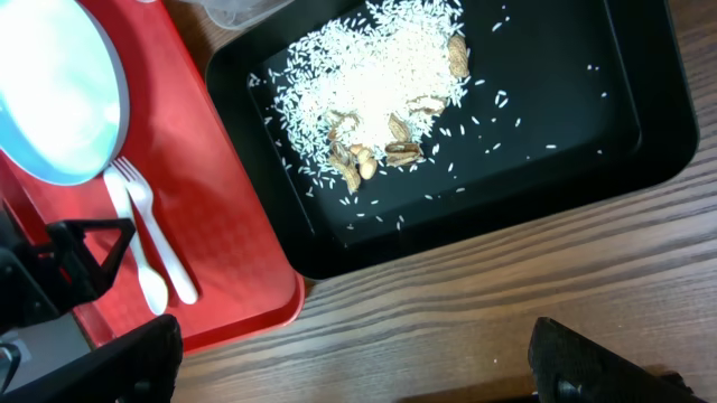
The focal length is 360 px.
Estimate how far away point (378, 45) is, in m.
0.258
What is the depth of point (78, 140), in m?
0.357
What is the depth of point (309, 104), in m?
0.284
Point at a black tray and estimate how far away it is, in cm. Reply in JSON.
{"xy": [623, 134], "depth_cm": 23.4}
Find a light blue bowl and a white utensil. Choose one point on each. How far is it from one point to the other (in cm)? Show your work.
Light blue bowl: pixel (63, 83), depth ~ 34.2 cm
White utensil: pixel (136, 184), depth ~ 34.7 cm
Difference in the image plane ~ 11.7 cm
Depth difference = 34.7 - 34.2 = 0.5 cm
Straight-line distance = sqrt(difference in the image plane**2 + depth difference**2) = sqrt(11.7**2 + 0.5**2) = 11.7 cm
